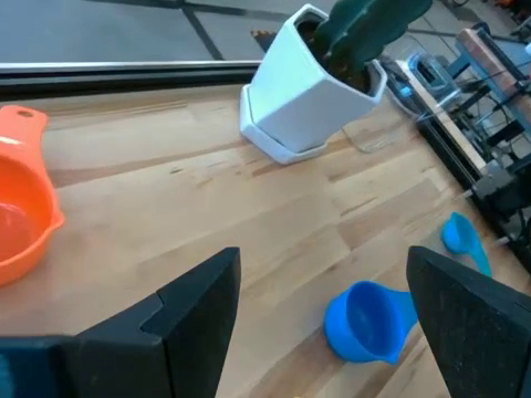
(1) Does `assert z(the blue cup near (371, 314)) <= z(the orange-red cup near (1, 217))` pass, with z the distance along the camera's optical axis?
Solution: no
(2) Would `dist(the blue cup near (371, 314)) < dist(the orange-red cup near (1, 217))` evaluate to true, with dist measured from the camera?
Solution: no
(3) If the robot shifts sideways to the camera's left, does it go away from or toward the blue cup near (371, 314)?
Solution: away from
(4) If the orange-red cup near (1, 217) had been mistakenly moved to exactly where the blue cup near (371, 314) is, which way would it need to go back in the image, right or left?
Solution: left
